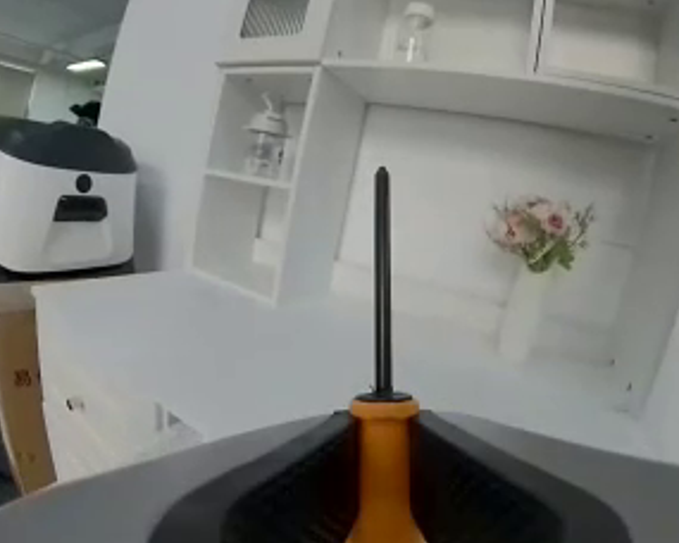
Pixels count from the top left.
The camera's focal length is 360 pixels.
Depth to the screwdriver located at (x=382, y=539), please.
0.095 metres

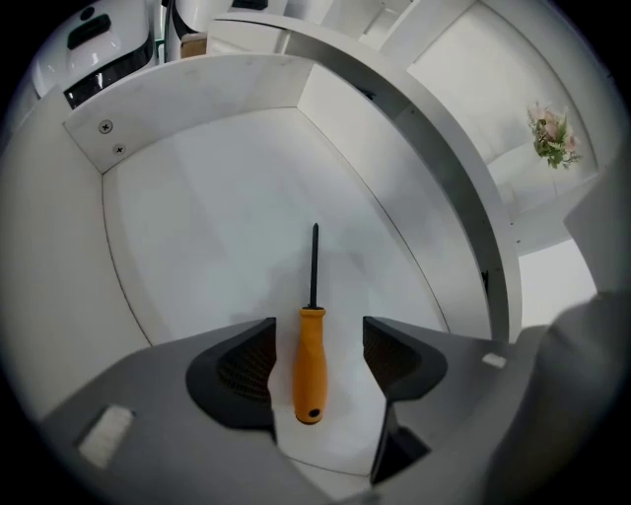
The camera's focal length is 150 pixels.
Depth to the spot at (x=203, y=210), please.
0.108 metres

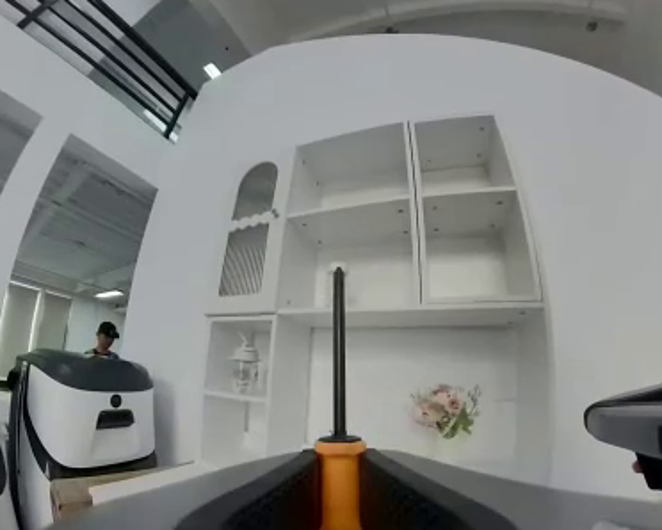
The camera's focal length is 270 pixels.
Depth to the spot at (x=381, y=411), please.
0.750 metres

